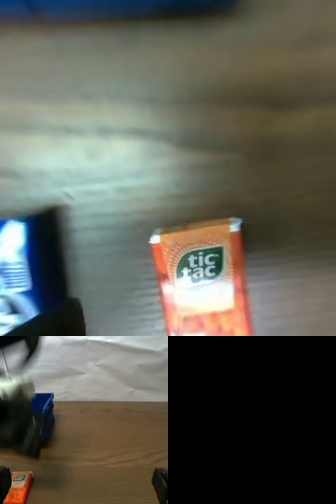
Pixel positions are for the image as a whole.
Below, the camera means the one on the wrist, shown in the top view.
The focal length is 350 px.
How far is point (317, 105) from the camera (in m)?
0.179
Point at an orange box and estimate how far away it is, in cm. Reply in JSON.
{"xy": [200, 293], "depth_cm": 16.0}
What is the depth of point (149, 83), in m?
0.167
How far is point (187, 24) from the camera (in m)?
0.168
